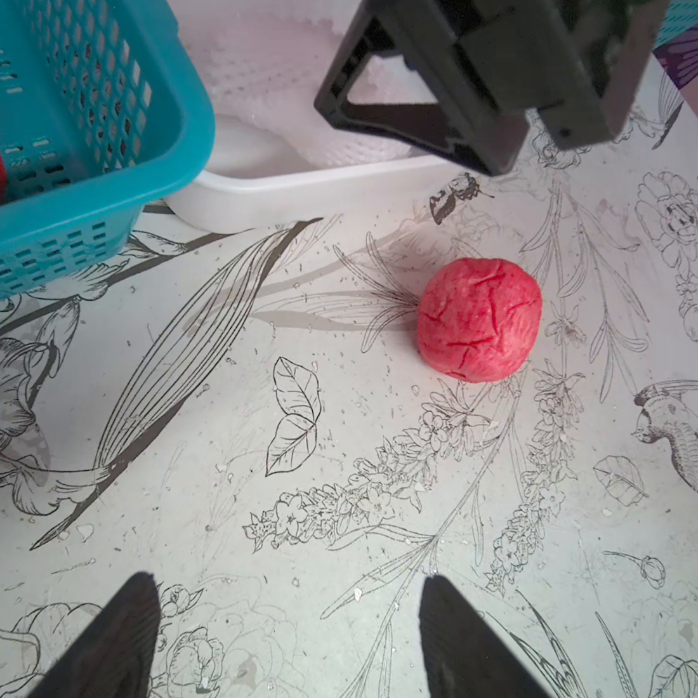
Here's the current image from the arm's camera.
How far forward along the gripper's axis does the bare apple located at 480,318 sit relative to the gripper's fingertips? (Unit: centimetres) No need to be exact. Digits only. 16
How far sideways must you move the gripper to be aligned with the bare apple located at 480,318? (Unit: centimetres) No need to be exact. right 10
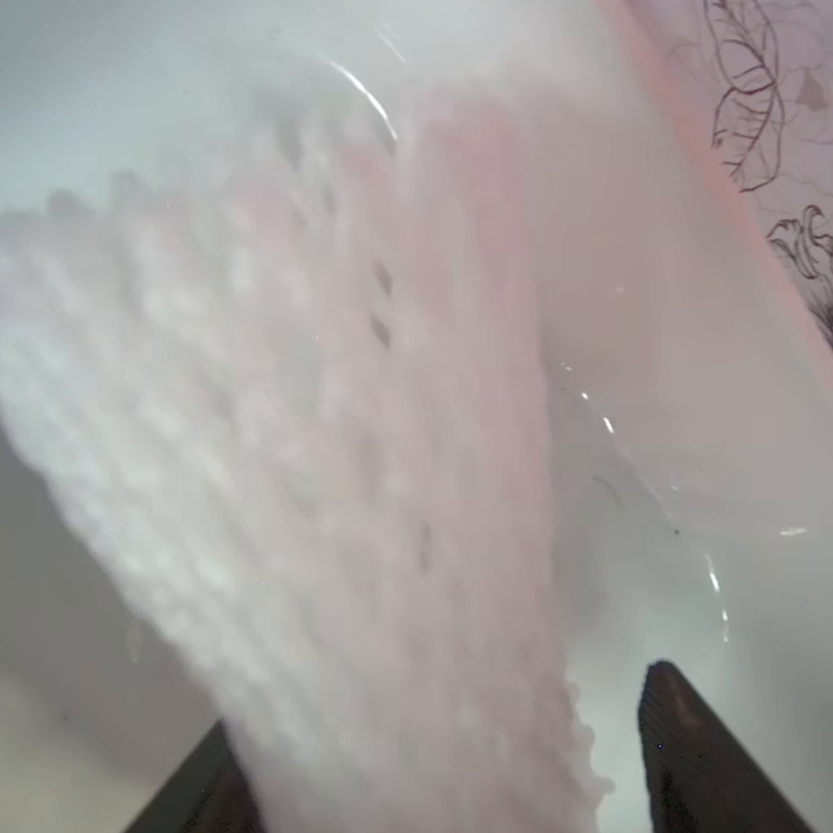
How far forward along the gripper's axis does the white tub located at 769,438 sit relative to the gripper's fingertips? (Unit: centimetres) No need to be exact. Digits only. 4
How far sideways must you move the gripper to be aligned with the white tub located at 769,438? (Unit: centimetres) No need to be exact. right 6
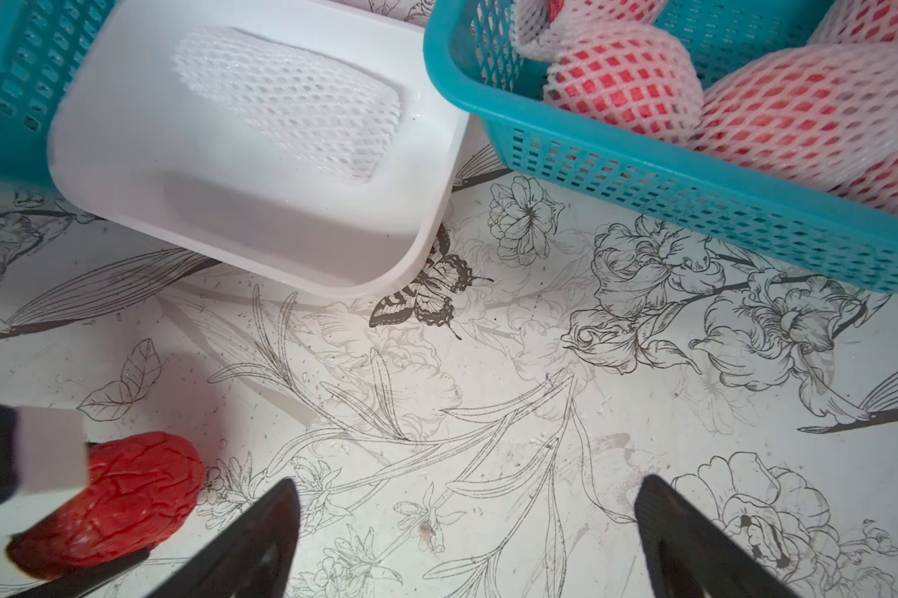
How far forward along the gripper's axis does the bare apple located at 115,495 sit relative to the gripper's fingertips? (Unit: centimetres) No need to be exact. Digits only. 5
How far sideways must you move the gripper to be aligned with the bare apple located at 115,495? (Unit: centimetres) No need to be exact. left 18
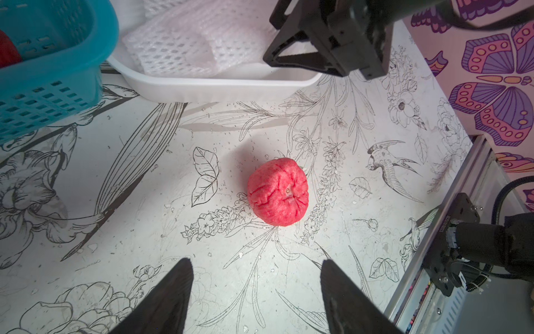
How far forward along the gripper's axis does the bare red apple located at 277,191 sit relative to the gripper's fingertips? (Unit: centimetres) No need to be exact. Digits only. 9
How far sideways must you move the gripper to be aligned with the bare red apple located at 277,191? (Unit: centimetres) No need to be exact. right 2
